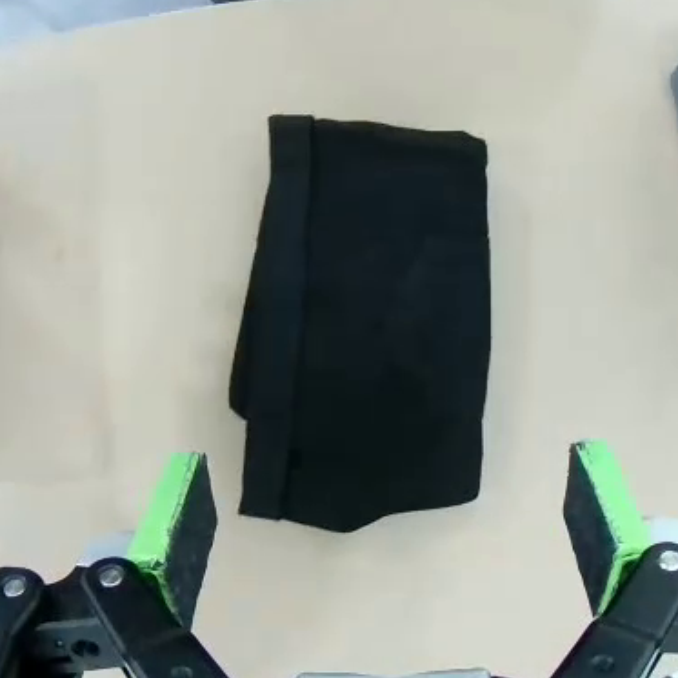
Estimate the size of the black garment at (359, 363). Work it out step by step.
Physical span ≈ 26.5 cm
Endpoints: (347, 529), (377, 124)
Apparent span = √((377 − 347)² + (529 − 124)²) = 406 px
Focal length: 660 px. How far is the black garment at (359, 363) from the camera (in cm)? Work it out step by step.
Distance = focal length × physical span ÷ apparent span = 660 × 26.5 ÷ 406 = 43.1 cm
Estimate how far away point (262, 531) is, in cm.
43.4
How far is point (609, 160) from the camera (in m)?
0.487
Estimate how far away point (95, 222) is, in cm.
46.8
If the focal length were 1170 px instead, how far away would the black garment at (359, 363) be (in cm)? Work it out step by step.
Distance = focal length × physical span ÷ apparent span = 1170 × 26.5 ÷ 406 = 76.4 cm
